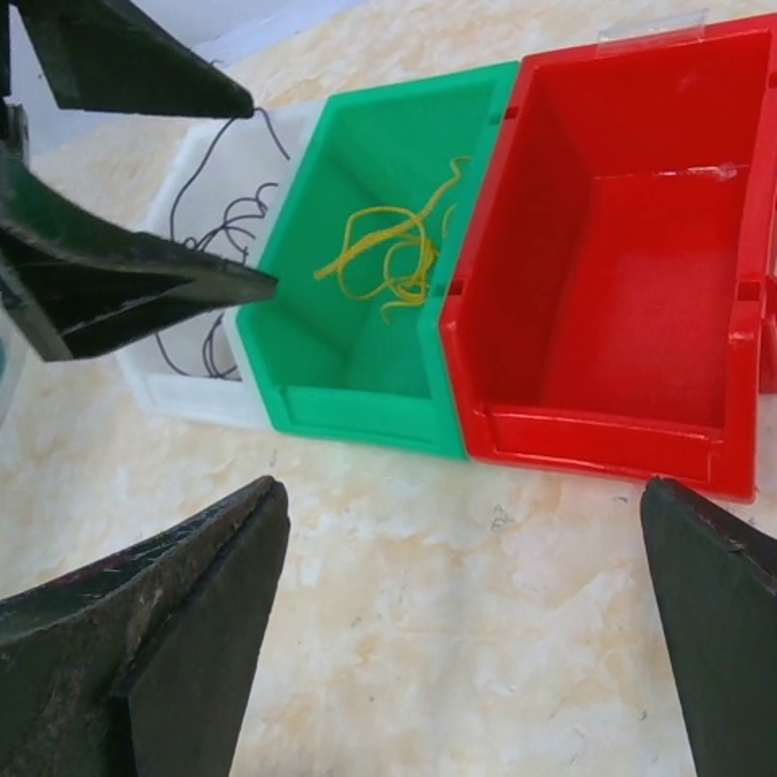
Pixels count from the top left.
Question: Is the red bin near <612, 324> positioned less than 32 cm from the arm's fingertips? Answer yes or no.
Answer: yes

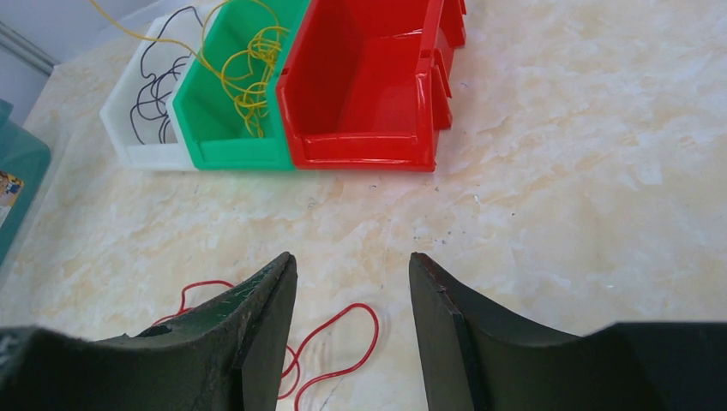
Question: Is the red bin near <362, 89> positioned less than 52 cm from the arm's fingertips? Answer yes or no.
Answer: yes

